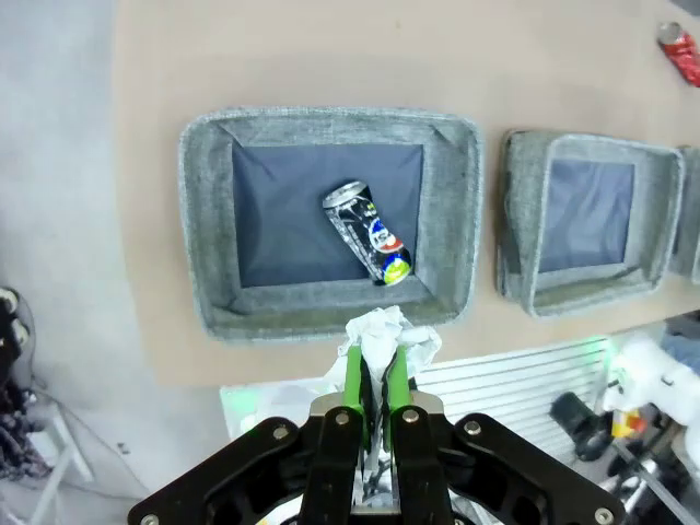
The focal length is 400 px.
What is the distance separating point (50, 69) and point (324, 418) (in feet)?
5.101

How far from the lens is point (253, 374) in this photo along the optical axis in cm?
48.6

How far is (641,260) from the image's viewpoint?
0.513 m

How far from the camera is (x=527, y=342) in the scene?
0.548 m

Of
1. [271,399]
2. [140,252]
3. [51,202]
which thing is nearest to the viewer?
[140,252]

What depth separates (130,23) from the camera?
32.6 centimetres

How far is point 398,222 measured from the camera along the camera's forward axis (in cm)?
44.9

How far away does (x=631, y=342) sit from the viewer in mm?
770

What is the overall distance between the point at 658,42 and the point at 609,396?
2.601ft

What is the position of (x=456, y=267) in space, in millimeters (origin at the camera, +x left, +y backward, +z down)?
(-114, -429, -1)

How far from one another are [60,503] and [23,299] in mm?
1331

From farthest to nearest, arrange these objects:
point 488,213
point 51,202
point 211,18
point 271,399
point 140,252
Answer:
point 51,202 > point 271,399 > point 488,213 > point 140,252 > point 211,18

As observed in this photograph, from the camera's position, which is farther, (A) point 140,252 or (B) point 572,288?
(B) point 572,288

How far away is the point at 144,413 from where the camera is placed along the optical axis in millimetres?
1457

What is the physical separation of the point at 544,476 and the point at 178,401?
5.446 feet

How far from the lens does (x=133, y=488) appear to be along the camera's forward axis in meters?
1.580

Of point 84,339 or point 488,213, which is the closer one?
point 488,213

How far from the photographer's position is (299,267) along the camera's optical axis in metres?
0.447

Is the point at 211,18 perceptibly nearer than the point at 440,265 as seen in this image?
Yes

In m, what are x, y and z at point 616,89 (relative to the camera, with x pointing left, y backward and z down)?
(-0.380, -0.442, -0.259)

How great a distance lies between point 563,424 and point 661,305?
353 millimetres

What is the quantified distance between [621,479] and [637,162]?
94.9cm

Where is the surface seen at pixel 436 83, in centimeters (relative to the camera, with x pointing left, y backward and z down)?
(-9.4, -40.8, -20.8)
